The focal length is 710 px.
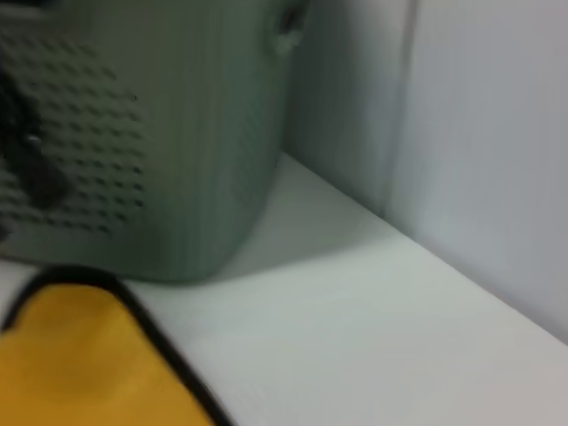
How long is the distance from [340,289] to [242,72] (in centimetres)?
14.6

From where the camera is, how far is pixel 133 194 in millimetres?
386

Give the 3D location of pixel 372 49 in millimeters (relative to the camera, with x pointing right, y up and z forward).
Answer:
(61, 113, 495)

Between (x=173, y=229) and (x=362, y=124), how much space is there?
18.6cm

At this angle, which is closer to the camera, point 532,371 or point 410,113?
point 532,371

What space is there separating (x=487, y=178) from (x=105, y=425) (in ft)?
0.87

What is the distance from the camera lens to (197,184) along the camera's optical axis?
1.281 feet

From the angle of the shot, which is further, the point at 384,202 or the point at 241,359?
the point at 384,202

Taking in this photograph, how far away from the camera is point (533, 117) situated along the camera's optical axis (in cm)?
40.2

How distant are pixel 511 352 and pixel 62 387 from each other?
0.24 metres

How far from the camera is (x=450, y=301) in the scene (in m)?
0.44

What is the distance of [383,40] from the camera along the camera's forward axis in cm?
48.4

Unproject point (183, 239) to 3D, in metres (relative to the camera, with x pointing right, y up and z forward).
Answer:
(-0.057, -0.015, 0.404)

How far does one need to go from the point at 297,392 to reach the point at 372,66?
247mm

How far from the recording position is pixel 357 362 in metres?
0.38

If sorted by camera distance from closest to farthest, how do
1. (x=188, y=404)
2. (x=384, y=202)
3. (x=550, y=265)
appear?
(x=188, y=404) → (x=550, y=265) → (x=384, y=202)

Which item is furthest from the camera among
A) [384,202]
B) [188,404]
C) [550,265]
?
[384,202]

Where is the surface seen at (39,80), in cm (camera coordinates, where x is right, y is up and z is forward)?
(-12.2, 6.6, 35.6)

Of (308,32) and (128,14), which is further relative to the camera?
(308,32)

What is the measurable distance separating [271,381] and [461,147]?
195mm

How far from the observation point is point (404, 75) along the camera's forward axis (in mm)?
477

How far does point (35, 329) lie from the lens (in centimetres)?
36.0

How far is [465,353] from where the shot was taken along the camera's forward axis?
39.4cm
